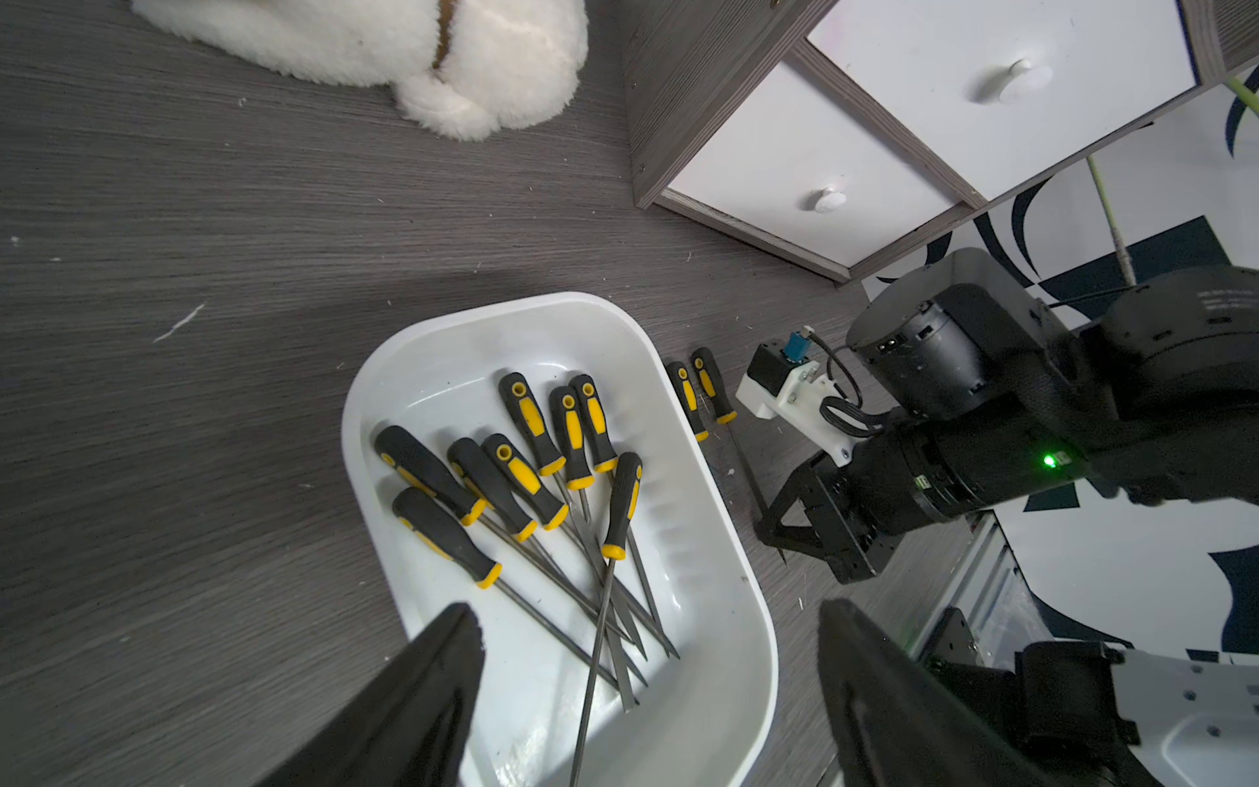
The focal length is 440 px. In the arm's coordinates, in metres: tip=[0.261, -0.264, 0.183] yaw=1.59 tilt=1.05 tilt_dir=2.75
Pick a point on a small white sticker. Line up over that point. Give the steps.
Small white sticker: at (922, 480)
Spot straight below the gripper: (450, 617)
Gap right in the image: about 0.197 m
Gap up in the image: about 0.060 m
Image right, in the arm's axes = (cos(yaw), sin(yaw)) = (cos(1.59), sin(1.59)) = (-0.019, 1.000)
Image up, in the arm's axes = (-sin(yaw), cos(yaw)) = (-1.000, -0.019)
Move = gap right * image right + gap up * image up = 0.197 * (-0.019, 1.000) + 0.060 * (-1.000, -0.019) = (-0.064, 0.196) m
Target = tip + move = (0.261, -0.264) + (-0.064, 0.196) = (0.197, -0.068) m
Distance to move = sqrt((-0.064)^2 + 0.196^2) = 0.206 m
Already lined up (within 0.02 m)? 0.206 >= 0.02, so no
